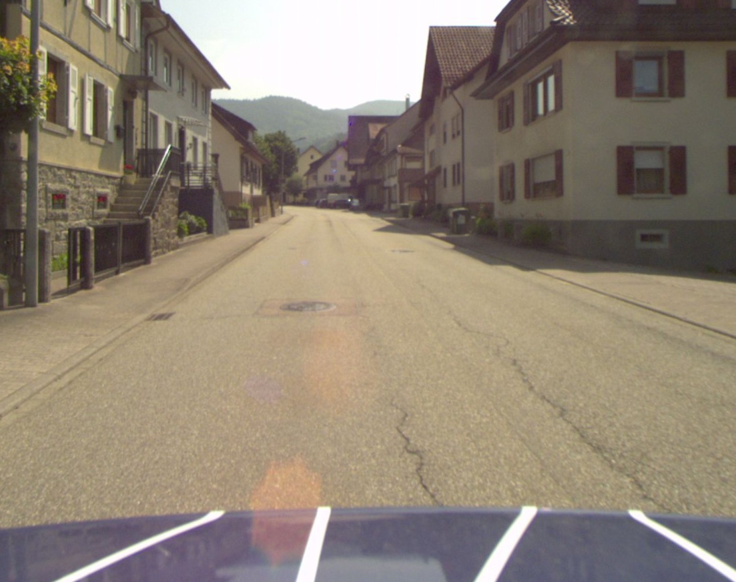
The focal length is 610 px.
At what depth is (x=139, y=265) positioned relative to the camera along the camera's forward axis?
12.8m

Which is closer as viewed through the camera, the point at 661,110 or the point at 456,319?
the point at 456,319

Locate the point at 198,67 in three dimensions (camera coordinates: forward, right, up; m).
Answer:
(22.51, -6.74, 8.79)

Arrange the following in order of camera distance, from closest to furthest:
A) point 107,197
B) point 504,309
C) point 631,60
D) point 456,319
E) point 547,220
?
point 456,319, point 504,309, point 107,197, point 631,60, point 547,220

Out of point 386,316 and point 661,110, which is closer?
point 386,316

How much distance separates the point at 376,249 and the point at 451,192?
64.4 ft

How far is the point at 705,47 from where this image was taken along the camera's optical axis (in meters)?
18.7

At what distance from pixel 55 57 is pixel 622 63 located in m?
16.0

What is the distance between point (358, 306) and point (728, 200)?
15.2 m

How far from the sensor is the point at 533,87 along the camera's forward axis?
22297 millimetres

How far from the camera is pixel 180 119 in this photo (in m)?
21.3

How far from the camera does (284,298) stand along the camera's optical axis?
1036cm

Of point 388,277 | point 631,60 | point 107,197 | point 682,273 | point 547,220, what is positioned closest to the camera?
point 388,277

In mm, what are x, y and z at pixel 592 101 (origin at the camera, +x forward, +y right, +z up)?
(18692, 6856, 5907)

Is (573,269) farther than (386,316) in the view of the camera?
Yes

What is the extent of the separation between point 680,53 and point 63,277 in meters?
18.5

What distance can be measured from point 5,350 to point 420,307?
556 cm

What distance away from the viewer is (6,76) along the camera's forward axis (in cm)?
694

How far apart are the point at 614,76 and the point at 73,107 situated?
15.5 m

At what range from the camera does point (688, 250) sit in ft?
63.8

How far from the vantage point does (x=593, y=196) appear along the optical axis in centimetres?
1910

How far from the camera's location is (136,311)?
9115 millimetres

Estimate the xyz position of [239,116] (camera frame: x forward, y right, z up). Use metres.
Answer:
(39.74, -8.93, 11.92)
